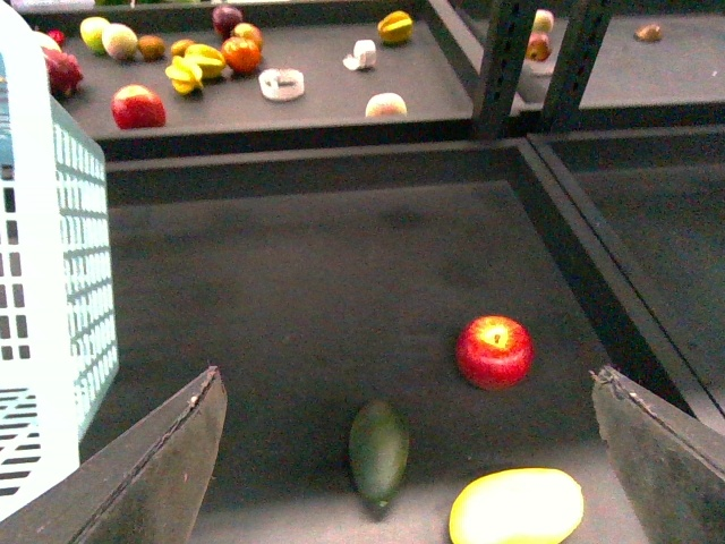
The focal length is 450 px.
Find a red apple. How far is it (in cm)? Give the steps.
Position in the image: (495, 353)
Endpoints: (455, 352), (534, 352)
Size in the image = 534 − 455 = 79 px
Actual size ≈ 8.2 cm
Depth = focal length × actual size / size in the image = 450 × 8.2 / 79 = 46.7 cm
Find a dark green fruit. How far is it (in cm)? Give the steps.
Position in the image: (380, 452)
Endpoints: (368, 505), (386, 401)
Size in the image = √((386 − 368)² + (505 − 401)²) = 106 px
Actual size ≈ 9.5 cm
Depth = focal length × actual size / size in the image = 450 × 9.5 / 106 = 40.3 cm
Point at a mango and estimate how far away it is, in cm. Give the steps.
Position in the image: (518, 506)
Endpoints: (452, 505), (583, 505)
Size in the image = 583 − 452 = 131 px
Actual size ≈ 11.3 cm
Depth = focal length × actual size / size in the image = 450 × 11.3 / 131 = 38.8 cm
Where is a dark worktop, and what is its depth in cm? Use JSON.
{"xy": [318, 285], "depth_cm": 61.3}
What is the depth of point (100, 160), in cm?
37.8
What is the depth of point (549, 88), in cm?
77.3
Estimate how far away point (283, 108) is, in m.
0.948
